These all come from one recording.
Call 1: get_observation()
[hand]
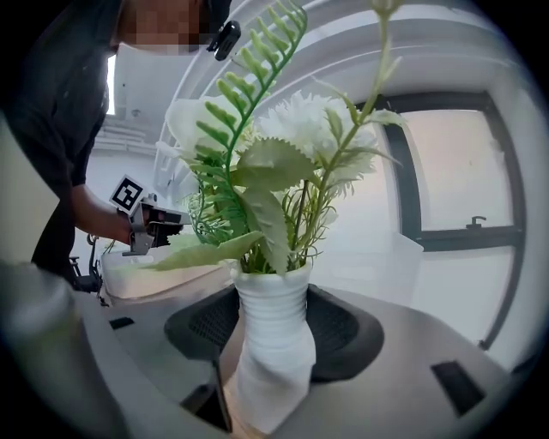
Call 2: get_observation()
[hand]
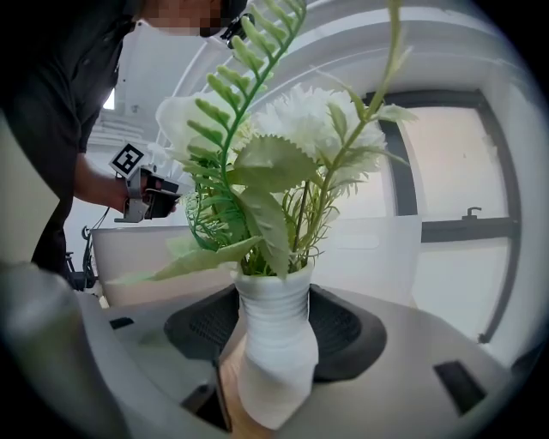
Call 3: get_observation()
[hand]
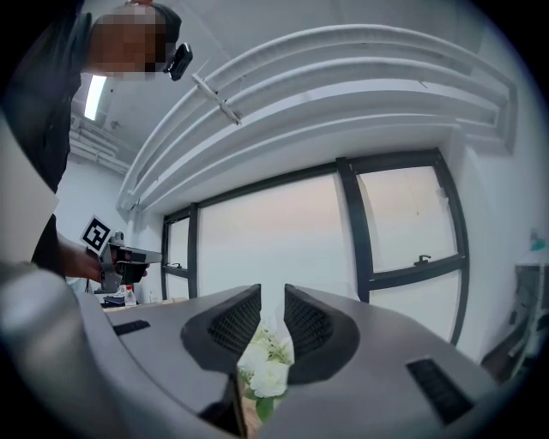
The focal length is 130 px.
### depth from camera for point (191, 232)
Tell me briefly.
Around 54 in.

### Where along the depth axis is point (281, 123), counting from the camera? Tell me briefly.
It's 31 in away.

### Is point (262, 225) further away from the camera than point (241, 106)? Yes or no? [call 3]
yes

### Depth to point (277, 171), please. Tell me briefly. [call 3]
It's 40 in away.

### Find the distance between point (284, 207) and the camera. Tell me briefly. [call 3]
Approximately 41 in.

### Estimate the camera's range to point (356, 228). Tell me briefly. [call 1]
Point (356, 228) sits about 28 in away.

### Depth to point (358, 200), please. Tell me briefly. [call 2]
27 in.

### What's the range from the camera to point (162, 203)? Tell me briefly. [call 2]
I'd estimate 9 in.

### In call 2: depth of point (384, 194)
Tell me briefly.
The depth is 24 in.

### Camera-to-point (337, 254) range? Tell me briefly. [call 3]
Close to 33 in.

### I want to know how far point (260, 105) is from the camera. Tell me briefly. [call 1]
Somewhere near 29 in.

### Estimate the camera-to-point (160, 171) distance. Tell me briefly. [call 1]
Point (160, 171) sits about 64 in away.

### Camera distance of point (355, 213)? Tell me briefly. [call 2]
I'd estimate 28 in.

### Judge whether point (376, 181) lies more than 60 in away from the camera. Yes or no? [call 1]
no

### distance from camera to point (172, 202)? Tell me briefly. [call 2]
About 10 in from the camera.

